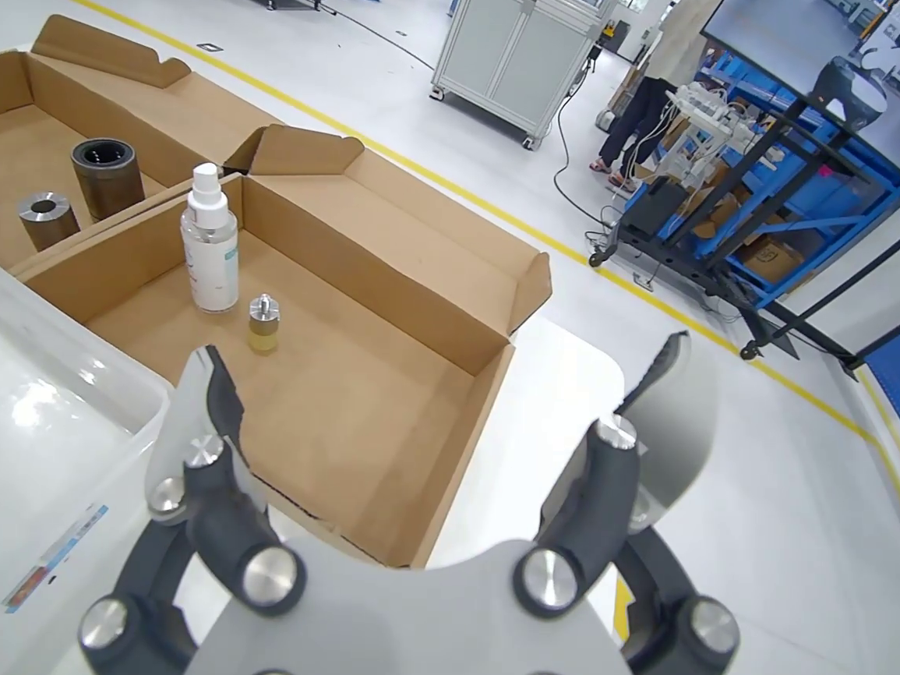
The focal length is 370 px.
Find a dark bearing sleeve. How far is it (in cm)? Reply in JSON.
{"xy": [105, 178], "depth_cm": 32.4}
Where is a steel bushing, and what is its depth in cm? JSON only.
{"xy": [48, 220], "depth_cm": 29.2}
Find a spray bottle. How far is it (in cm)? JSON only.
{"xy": [210, 253], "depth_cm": 29.5}
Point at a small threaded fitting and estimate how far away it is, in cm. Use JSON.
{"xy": [260, 326], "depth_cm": 31.7}
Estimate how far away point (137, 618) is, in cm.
6.3
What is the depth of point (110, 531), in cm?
21.0
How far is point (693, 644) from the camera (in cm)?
6.0
